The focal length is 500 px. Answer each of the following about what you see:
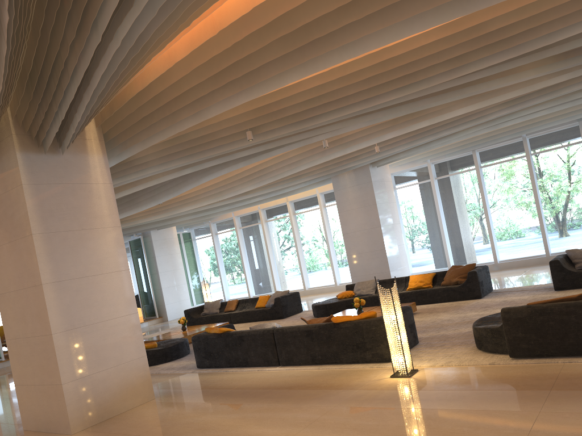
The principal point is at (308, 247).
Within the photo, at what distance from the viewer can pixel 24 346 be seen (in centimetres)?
659

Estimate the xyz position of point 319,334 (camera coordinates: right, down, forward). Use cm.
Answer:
(16, 123, 706)

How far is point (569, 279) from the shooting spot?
9.06m

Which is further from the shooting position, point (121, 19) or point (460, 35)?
point (460, 35)

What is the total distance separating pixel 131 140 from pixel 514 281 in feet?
28.8

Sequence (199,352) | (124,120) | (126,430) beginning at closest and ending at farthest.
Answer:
(126,430), (124,120), (199,352)

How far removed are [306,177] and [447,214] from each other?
4636 mm

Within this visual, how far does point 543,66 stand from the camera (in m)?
7.28

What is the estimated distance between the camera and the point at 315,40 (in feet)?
16.9

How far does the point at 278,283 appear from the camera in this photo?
63.4 feet

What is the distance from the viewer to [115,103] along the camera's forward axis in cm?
653

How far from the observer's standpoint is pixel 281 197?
1690 cm

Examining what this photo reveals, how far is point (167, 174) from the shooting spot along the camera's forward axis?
31.7 ft

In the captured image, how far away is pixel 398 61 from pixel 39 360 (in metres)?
5.97

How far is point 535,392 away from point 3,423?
24.0ft

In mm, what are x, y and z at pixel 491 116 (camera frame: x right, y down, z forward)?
(3626, -2600, 9994)

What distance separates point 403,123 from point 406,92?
270 cm

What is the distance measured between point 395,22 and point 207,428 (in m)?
4.50

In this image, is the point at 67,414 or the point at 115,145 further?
the point at 115,145

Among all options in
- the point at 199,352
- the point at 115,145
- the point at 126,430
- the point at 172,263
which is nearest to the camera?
the point at 126,430

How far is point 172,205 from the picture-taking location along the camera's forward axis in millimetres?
14971

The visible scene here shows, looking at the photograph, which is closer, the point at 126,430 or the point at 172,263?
the point at 126,430

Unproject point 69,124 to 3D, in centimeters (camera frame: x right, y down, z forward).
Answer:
(-277, -142, 583)
